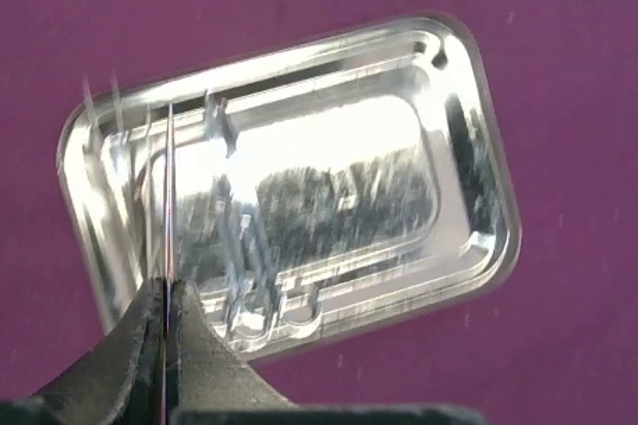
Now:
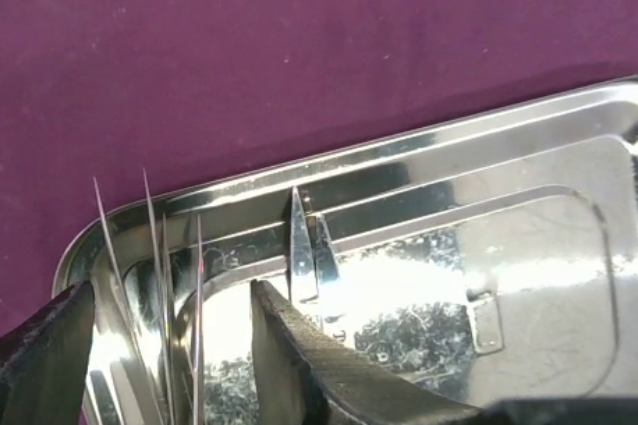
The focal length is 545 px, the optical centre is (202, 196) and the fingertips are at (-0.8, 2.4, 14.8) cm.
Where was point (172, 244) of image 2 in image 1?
[133, 127]
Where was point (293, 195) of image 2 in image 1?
[207, 95]
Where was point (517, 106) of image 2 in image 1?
[345, 36]
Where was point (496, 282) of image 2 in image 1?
[347, 153]
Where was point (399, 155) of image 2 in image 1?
[273, 66]
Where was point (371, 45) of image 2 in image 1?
[252, 2]
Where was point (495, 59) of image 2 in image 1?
[329, 9]
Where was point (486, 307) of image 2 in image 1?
[343, 172]
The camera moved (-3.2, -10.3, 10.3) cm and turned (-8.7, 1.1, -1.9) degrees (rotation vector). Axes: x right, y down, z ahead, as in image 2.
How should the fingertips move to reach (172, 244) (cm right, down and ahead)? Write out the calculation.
In image 1: (133, 127)
Lens distortion: small
With the camera's turn undone = (133, 127) rotated by (8.7, -1.1, 1.9) degrees = (124, 38)
Shift in y = 38 − 244 = -206 px
Pixels from centre = 38 − 196 = -158 px
Depth = (focal length × move down − pixels from centre × move ahead) ÷ shift = (545 × (-10.3) − (-158) × 10.3) ÷ (-206) = (-5613.5 − (-1627.4)) ÷ (-206) = -3986.1 ÷ (-206) = 19.3 cm
Right of the camera = (x − centre x) × depth ÷ focal length = (172 − 202) × 19.3 ÷ 545 = -1.1 cm
Down from the camera = (y − centre y) × depth ÷ focal length = (244 − 196) × 19.3 ÷ 545 = 1.7 cm
From the fingertips = (right, down, depth) − fingertips = (-1.1, 1.7, 19.3) − (-0.8, 2.4, 14.8) = (-0.3, -0.7, 4.5) cm
Between the fingers? no
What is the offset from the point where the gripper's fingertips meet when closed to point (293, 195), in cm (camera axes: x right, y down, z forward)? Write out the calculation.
In image 1: (207, 95)
Lens distortion: small
With the camera's turn undone = (207, 95) rotated by (8.7, -1.1, 1.9) degrees = (201, 6)
Shift in y = 6 − 195 = -189 px
Pixels from centre = 6 − 196 = -190 px
Depth = (focal length × move down − pixels from centre × move ahead) ÷ shift = (545 × (-10.3) − (-190) × 10.3) ÷ (-189) = (-5613.5 − (-1957)) ÷ (-189) = -3656.5 ÷ (-189) = 19.3 cm
Right of the camera = (x − centre x) × depth ÷ focal length = (293 − 202) × 19.3 ÷ 545 = 3.2 cm
Down from the camera = (y − centre y) × depth ÷ focal length = (195 − 196) × 19.3 ÷ 545 = 0.0 cm
From the fingertips = (right, down, depth) − fingertips = (3.2, 0.0, 19.3) − (-0.8, 2.4, 14.8) = (4.0, -2.4, 4.5) cm
Between the fingers? no
